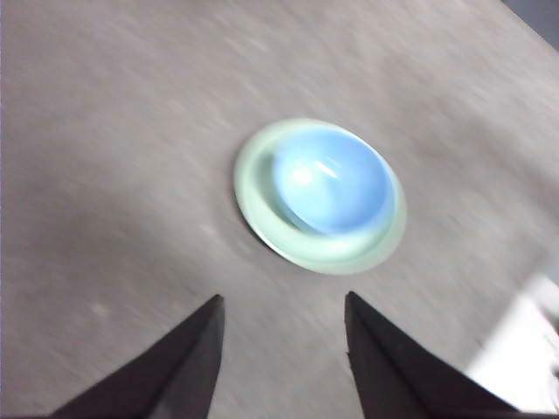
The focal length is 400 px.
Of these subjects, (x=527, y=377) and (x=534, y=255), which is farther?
(x=534, y=255)

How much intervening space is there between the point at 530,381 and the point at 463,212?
0.21 metres

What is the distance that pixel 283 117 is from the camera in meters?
0.53

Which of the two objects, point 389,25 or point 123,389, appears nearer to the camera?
point 123,389

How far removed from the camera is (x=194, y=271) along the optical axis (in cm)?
39.9

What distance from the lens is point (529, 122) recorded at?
2.199ft

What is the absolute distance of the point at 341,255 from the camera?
1.482ft

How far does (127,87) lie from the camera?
47.9 centimetres

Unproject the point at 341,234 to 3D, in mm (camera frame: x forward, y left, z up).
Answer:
(439, -62, -27)

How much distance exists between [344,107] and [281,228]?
22.4cm

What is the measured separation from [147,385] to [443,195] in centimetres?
52.7

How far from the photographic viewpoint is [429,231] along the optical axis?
507mm

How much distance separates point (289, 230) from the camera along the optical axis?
1.473ft

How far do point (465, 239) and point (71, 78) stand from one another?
52.3cm

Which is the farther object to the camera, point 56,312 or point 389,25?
point 389,25

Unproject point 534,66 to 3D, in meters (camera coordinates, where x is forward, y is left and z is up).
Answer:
(0.755, -0.471, 0.273)

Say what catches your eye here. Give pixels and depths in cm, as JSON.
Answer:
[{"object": "plate", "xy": [254, 195], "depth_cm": 44.9}, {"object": "bowl", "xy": [332, 181], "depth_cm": 49.0}]

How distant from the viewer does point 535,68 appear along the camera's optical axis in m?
0.76
